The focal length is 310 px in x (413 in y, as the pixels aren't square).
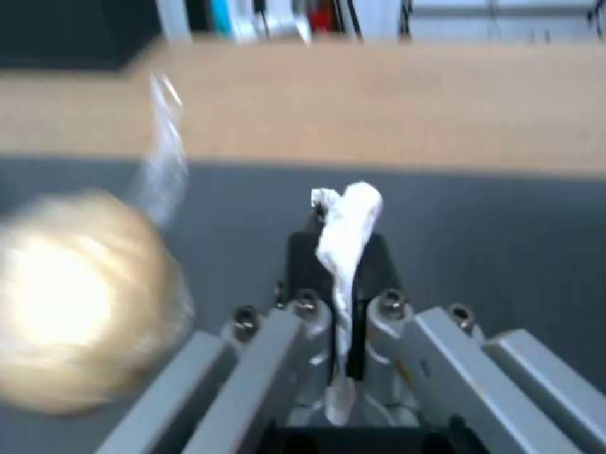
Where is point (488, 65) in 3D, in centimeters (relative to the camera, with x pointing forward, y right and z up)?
(38.9, 23.4, 15.1)

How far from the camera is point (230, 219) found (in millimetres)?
218

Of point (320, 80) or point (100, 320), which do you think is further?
point (320, 80)

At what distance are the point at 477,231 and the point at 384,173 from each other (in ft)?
0.246

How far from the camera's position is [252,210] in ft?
0.734

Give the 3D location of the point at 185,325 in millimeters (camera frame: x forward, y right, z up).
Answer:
(164, -64, -41)

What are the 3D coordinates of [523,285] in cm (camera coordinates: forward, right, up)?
(17.7, 12.7, -2.7)

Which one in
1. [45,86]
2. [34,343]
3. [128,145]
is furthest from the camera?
[45,86]

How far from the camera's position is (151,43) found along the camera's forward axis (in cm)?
43.5

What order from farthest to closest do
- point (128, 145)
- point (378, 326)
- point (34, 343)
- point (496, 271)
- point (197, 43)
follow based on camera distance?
1. point (197, 43)
2. point (128, 145)
3. point (496, 271)
4. point (34, 343)
5. point (378, 326)

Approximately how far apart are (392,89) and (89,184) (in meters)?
0.306

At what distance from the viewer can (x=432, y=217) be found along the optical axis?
0.214 m

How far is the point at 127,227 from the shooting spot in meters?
0.144

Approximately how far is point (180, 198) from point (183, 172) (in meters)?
0.030

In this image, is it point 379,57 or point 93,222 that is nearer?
point 93,222

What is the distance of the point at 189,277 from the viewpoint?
0.187 meters

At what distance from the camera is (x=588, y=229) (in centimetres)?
20.4

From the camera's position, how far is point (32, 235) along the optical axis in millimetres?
126

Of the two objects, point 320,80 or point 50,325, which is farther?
point 320,80

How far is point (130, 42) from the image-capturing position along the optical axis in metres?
0.392

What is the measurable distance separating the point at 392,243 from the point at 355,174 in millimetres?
64

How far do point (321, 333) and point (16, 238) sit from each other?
13.1cm

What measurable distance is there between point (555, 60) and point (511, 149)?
8.62 inches
